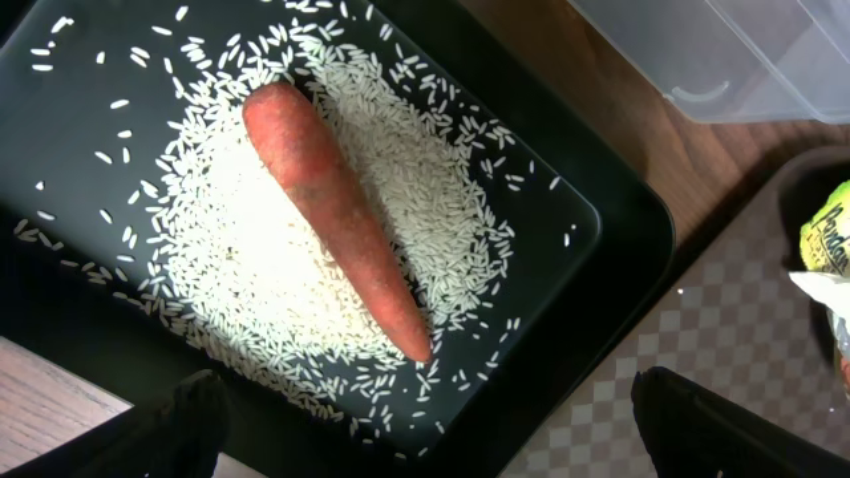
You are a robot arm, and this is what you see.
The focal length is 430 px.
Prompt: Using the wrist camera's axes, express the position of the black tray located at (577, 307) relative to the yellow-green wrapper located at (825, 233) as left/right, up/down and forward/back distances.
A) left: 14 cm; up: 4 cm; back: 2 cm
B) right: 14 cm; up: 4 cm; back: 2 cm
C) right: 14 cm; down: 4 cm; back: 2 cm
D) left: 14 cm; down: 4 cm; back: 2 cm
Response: D)

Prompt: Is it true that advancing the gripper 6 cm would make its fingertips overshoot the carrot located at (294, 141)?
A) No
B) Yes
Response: A)

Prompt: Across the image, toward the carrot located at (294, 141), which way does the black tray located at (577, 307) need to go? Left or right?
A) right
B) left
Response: B)

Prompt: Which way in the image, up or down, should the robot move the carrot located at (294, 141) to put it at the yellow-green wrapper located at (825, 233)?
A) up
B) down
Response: B)

